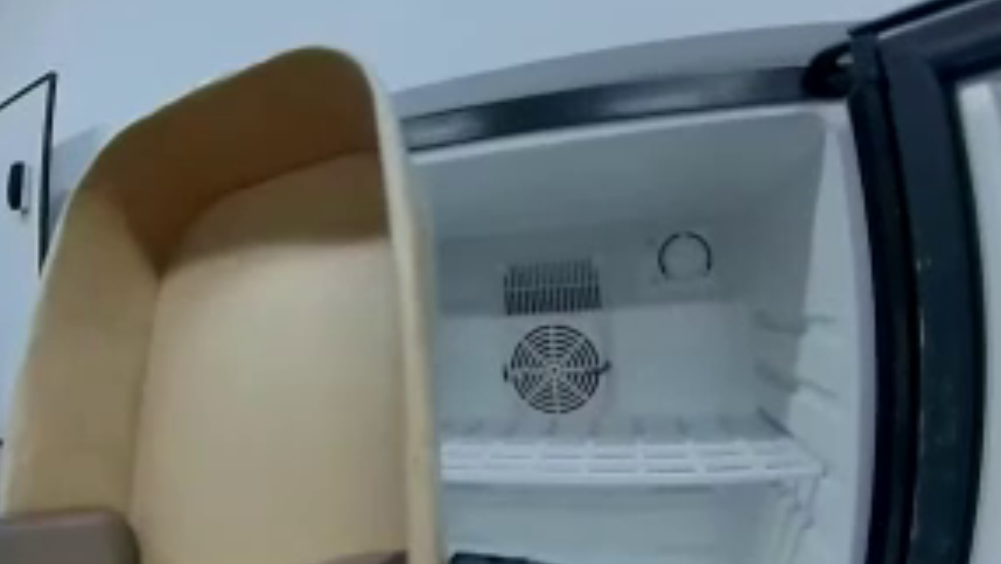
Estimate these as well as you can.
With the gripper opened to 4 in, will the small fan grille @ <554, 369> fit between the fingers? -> yes
